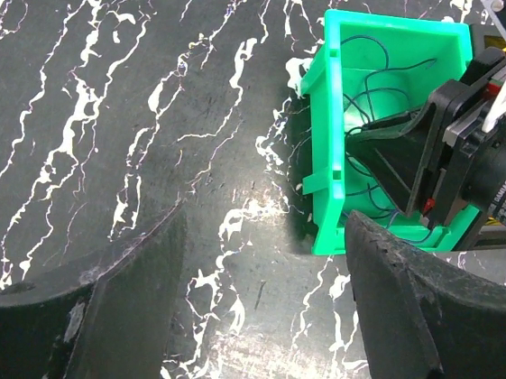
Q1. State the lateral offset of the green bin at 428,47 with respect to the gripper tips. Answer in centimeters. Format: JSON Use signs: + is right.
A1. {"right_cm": 13.6}

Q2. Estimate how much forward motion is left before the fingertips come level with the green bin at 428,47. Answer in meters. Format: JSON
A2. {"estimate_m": 0.201}

